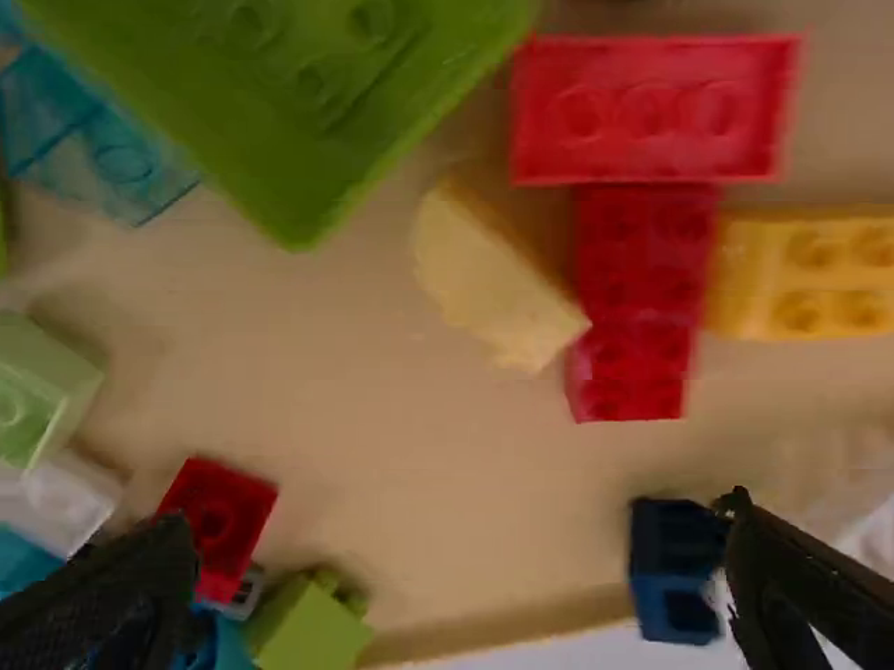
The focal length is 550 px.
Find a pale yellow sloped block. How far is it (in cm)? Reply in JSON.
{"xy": [492, 289], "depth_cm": 12.5}
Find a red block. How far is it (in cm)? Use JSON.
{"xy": [640, 108], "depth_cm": 12.4}
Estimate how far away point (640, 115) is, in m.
0.125
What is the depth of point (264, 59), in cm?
11.7
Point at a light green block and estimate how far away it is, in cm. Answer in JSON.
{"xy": [312, 627], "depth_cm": 18.6}
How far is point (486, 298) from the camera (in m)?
0.126
